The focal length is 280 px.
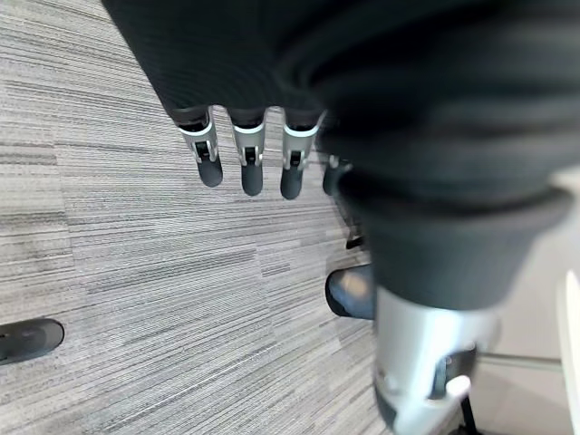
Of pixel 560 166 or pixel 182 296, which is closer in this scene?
pixel 560 166

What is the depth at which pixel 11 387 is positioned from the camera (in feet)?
1.44

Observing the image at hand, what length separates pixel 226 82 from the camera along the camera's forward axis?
0.08 metres

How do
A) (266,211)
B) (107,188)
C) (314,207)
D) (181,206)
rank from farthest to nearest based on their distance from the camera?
(314,207) > (266,211) > (181,206) > (107,188)

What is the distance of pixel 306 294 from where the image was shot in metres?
0.88

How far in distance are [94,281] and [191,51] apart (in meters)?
0.60

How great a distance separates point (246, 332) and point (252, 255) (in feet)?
0.65

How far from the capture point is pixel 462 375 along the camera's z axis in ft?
0.31

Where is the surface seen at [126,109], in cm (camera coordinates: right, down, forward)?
(-37.3, -27.4, 62.6)

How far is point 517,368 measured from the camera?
133.9cm

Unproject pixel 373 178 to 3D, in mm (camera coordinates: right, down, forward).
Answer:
(17, -12, 63)

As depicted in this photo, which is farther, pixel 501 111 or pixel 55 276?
pixel 55 276

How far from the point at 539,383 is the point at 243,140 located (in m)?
1.76

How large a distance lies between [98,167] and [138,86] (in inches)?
8.68

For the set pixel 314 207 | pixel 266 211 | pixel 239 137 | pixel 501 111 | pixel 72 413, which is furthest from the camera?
pixel 314 207

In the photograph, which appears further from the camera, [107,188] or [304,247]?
[304,247]

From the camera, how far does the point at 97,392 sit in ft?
1.68

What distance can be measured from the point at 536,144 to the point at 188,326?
0.69 metres

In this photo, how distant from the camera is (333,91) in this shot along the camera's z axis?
6.0cm

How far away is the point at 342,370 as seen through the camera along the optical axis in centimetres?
92.3

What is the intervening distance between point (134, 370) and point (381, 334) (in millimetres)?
621

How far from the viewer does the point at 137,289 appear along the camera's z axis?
1.910 ft

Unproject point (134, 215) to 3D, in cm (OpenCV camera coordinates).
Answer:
(-34.1, -3.9, 60.1)
